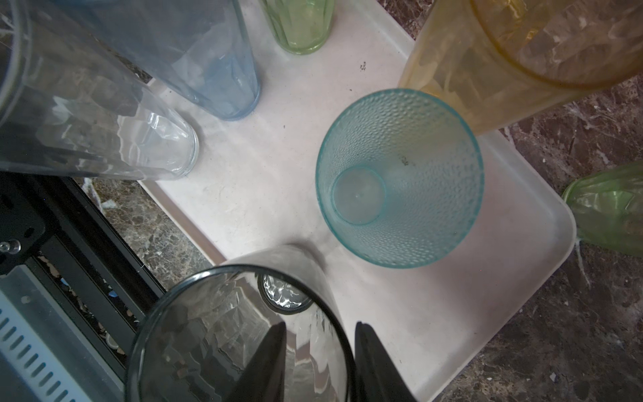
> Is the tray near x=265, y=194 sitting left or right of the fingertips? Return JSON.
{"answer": "left"}
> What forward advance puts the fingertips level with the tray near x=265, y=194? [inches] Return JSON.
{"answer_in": 5.6}
